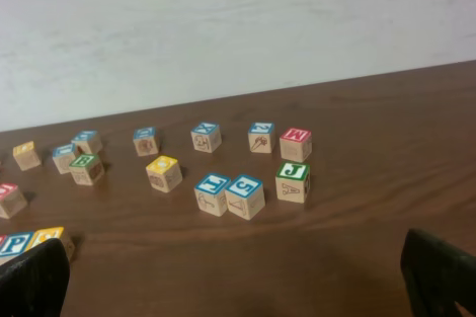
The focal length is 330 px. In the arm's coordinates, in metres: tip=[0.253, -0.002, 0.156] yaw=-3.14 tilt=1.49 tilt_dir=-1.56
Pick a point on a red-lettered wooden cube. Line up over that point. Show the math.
Red-lettered wooden cube: at (4, 199)
Going straight down, the gripper lands: below the picture
Error right in the picture ≈ -0.296 m
Error up in the picture ≈ 0.243 m
Picture right, in the arm's axes = (cos(yaw), sin(yaw)) = (cos(-3.14), sin(-3.14)) = (-1.000, -0.002)
Picture up, in the arm's axes = (-sin(yaw), cos(yaw)) = (0.002, -1.000)
Move = error right * picture right + error up * picture up = -0.296 * (-1.000, -0.002) + 0.243 * (0.002, -1.000) = (0.296, -0.242) m
Goal = tip + move = (0.253, -0.002) + (0.296, -0.242) = (0.549, -0.244) m
Distance to move = sqrt(0.296^2 + (-0.242)^2) = 0.382 m
Lined up before moving (within 0.02 m)? 0.382 >= 0.02, so no
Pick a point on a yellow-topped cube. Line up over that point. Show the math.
Yellow-topped cube: at (164, 171)
Going straight down, the gripper lands: below the picture
Error right in the picture ≈ -0.097 m
Error up in the picture ≈ 0.255 m
Picture right, in the arm's axes = (cos(yaw), sin(yaw)) = (cos(-3.14), sin(-3.14)) = (-1.000, -0.002)
Picture up, in the arm's axes = (-sin(yaw), cos(yaw)) = (0.002, -1.000)
Move = error right * picture right + error up * picture up = -0.097 * (-1.000, -0.002) + 0.255 * (0.002, -1.000) = (0.098, -0.255) m
Goal = tip + move = (0.253, -0.002) + (0.098, -0.255) = (0.351, -0.257) m
Distance to move = sqrt(0.098^2 + (-0.255)^2) = 0.273 m
Lined up before moving (within 0.02 m)? 0.273 >= 0.02, so no
